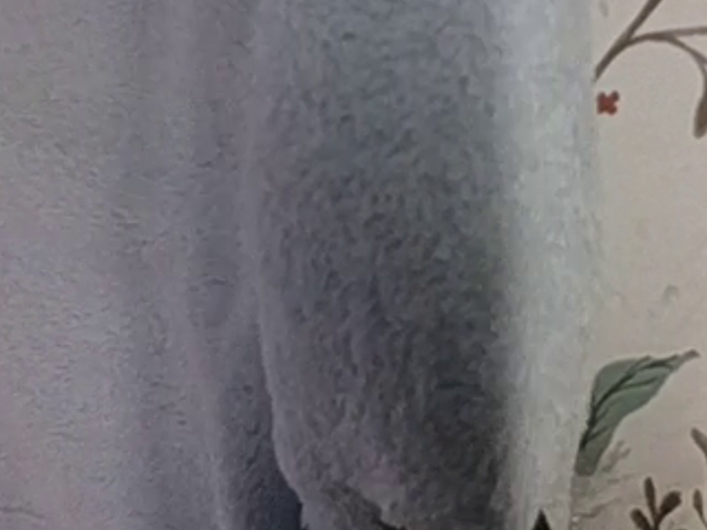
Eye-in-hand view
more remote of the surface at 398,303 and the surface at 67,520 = surface at 67,520
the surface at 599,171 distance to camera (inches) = 4.4
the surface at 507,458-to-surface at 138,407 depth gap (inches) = 2.7
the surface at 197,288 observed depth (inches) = 5.3
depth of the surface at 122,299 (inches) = 5.8
